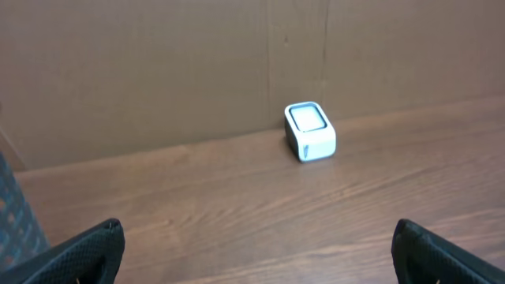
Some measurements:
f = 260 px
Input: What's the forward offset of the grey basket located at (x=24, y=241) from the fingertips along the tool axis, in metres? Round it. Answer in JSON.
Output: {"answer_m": 0.13}
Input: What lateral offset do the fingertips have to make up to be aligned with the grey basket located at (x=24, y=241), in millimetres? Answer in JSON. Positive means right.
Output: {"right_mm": -253}
